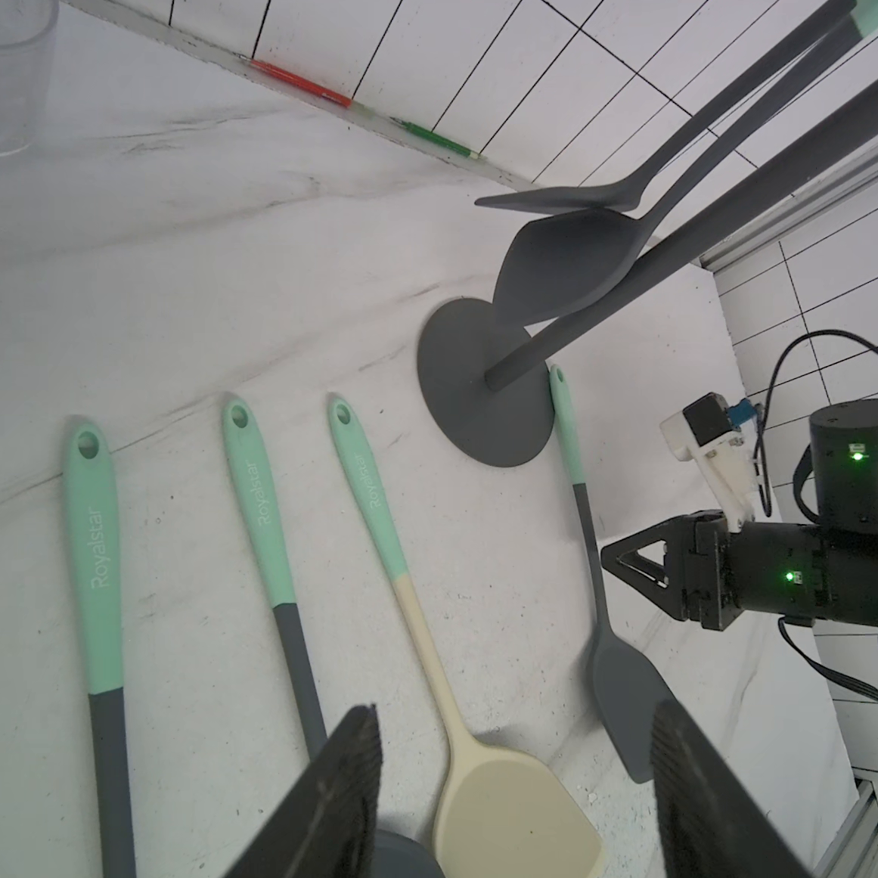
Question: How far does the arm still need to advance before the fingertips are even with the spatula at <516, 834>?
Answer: 10.8 centimeters

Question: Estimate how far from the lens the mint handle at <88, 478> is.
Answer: 23.5 centimeters

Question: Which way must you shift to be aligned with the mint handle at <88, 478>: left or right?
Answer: Left

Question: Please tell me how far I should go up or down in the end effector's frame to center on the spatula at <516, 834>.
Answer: 24.7 centimeters down

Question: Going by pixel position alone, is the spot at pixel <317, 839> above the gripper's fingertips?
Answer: No

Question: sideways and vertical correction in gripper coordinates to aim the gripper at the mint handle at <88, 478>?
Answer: 19.5 centimeters left, 3.5 centimeters down

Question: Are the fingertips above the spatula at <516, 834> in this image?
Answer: Yes

